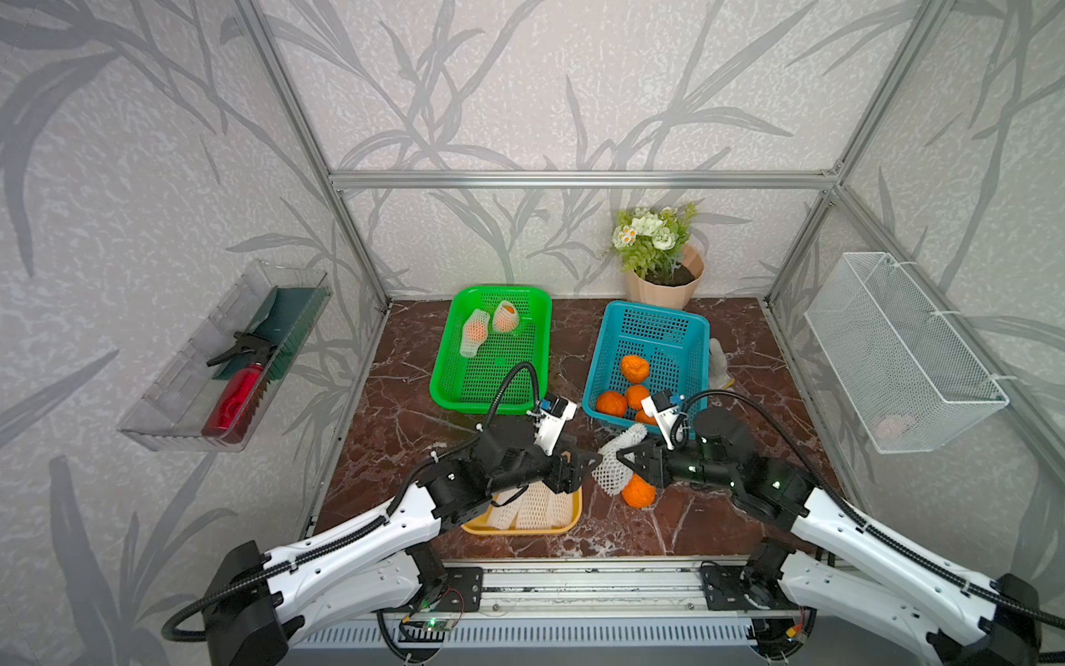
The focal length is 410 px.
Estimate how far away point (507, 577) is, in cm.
77.9
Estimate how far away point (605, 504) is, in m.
0.853
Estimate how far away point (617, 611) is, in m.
0.739
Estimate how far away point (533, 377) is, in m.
0.632
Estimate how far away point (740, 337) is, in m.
1.140
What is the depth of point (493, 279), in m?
1.225
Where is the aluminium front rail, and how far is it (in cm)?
(507, 590), 76.1 cm
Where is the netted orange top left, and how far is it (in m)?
(476, 327), 1.069 m
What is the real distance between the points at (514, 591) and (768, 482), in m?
0.508
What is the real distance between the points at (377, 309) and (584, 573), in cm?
93.4
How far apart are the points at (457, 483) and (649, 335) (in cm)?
69.9
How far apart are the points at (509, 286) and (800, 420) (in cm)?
84.6
